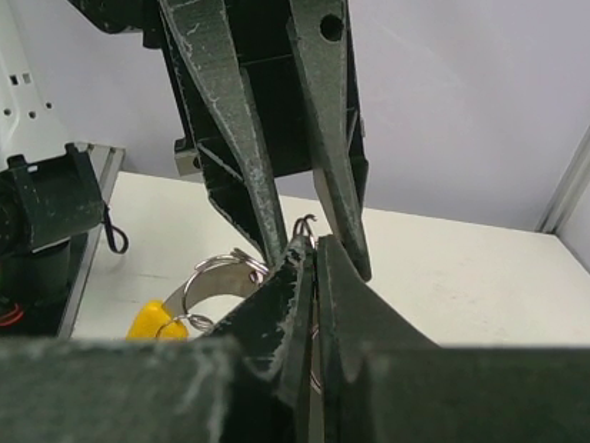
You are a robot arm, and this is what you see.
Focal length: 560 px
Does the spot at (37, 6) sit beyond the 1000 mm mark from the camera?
no
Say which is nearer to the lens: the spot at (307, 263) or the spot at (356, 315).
the spot at (356, 315)
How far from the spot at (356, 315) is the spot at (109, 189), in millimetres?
671 mm
